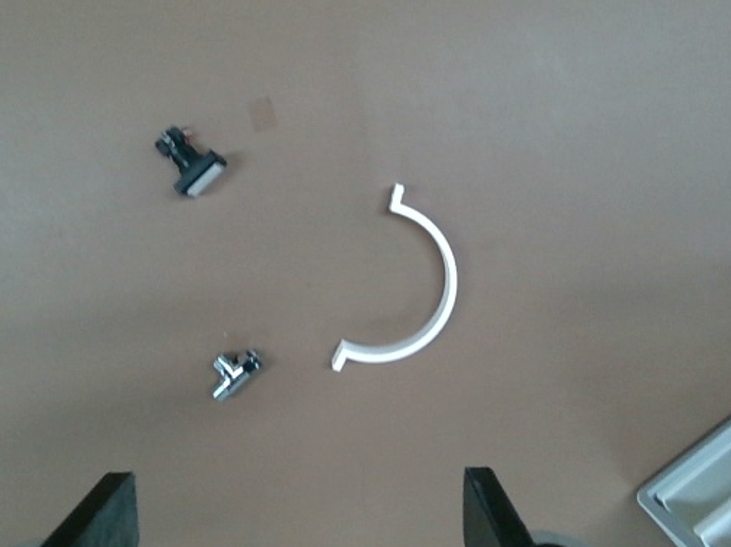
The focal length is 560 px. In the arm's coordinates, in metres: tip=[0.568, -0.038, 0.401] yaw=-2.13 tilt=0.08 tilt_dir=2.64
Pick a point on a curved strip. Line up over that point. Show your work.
Curved strip: pixel (348, 351)
Going straight down, the gripper lands at: (326, 268)
Offset right in the image ≈ 0.021 m
Offset up in the image ≈ -0.082 m
Image right, in the arm's axes = (cos(yaw), sin(yaw)) = (cos(-2.13), sin(-2.13)) = (-0.531, -0.848)
Image up, in the arm's axes = (-sin(yaw), cos(yaw)) = (0.848, -0.531)
Move = offset right × image right + offset up × image up = 0.021 × (-0.531, -0.848) + (-0.082) × (0.848, -0.531) = (-0.081, 0.026) m
Target = tip + move = (0.568, -0.038) + (-0.081, 0.026) = (0.487, -0.012) m
Distance to move = √((-0.081)² + 0.026²) = 0.085 m
Lined up already (within 0.02 m)? 0.085 ≥ 0.02, so no
